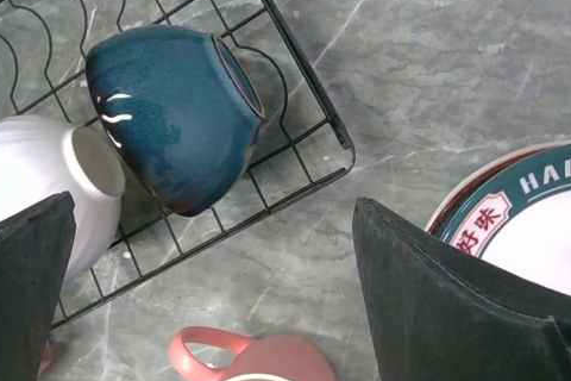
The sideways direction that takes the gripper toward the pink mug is right.
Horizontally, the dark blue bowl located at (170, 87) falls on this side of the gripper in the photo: left
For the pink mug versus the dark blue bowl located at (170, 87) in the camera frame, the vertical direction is down.
